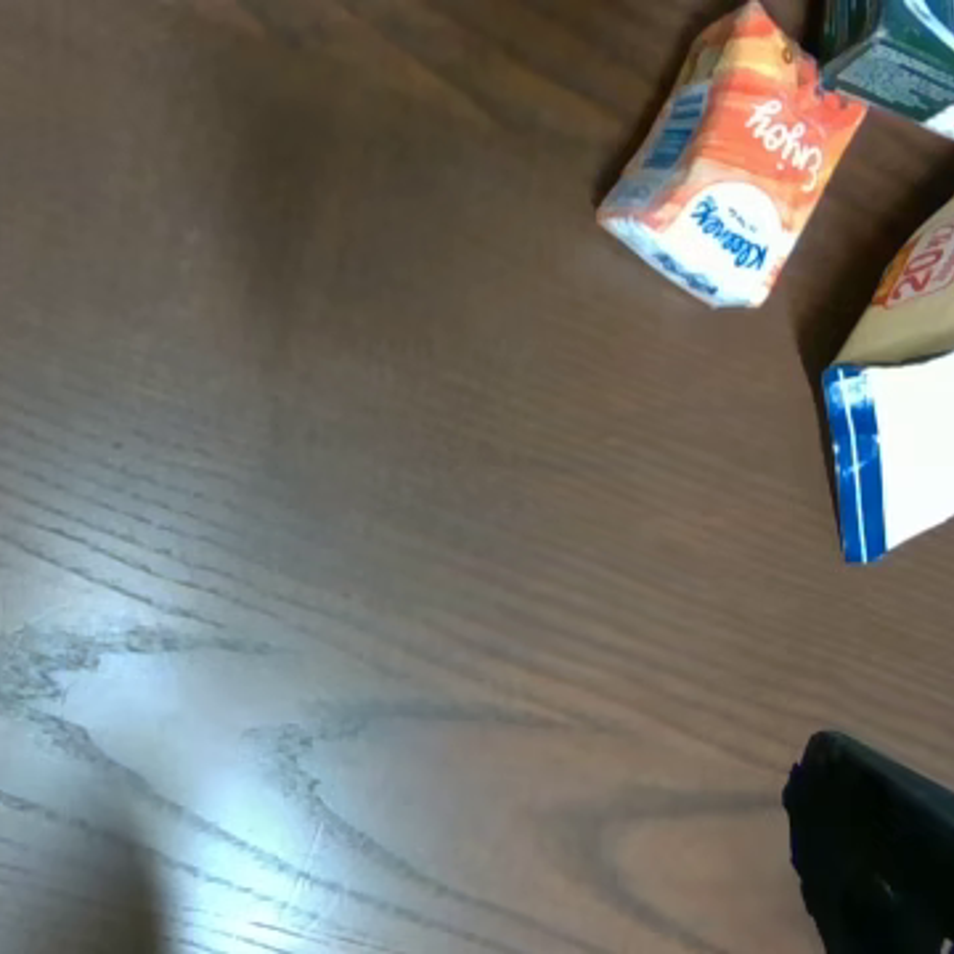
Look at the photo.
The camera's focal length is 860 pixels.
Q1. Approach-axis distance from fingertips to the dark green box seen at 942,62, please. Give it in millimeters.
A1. 194 millimeters

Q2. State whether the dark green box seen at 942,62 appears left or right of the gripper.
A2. right

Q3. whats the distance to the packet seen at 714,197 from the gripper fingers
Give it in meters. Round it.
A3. 0.21 meters

